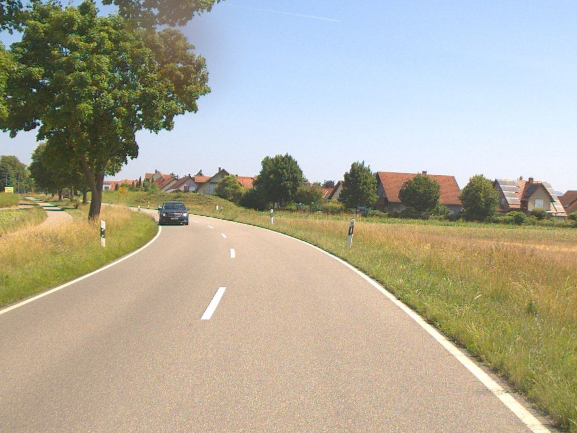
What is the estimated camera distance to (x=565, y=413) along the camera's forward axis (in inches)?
223

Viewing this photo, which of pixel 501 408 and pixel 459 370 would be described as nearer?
pixel 501 408

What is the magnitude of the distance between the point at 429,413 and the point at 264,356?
2534 mm

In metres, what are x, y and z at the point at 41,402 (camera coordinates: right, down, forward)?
(-1.91, 1.37, 6.40)

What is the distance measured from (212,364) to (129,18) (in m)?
9.08

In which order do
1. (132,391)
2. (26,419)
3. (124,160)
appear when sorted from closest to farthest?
(26,419) → (132,391) → (124,160)

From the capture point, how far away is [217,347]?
864 cm

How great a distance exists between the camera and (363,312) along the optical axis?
11346 mm

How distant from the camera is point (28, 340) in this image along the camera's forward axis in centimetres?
918

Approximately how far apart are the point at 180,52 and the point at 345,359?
1368 inches

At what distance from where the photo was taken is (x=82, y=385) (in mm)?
6929

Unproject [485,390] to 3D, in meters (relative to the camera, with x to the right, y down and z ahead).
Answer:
(1.64, 1.38, 6.69)

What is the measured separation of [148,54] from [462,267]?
2425 centimetres

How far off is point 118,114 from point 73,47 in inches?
136

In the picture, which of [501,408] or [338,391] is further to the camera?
[338,391]

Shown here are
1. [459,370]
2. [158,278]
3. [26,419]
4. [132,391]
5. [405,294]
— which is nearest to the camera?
[26,419]

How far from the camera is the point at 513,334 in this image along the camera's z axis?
810 cm

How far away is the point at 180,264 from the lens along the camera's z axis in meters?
20.0

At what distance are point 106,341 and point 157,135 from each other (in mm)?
28383

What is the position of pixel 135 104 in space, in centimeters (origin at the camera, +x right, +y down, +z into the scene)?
(-700, -491, 3746)

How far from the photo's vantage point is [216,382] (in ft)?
23.2

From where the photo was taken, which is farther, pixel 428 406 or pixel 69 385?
pixel 69 385

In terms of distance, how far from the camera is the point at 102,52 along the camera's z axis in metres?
38.2
